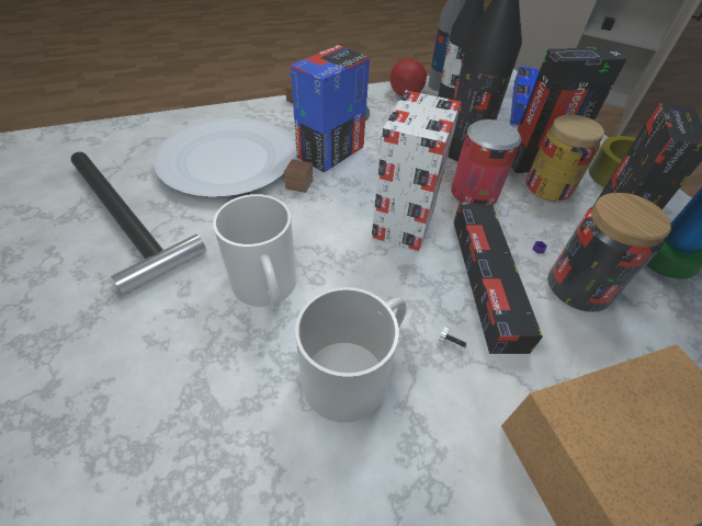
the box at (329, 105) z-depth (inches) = 23.2
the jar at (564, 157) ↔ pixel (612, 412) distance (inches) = 14.8
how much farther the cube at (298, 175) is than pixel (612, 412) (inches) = 10.7
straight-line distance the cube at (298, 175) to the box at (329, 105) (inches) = 4.3
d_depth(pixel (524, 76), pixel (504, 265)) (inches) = 14.1
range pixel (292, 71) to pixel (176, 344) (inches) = 15.8
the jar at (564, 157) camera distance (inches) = 22.8
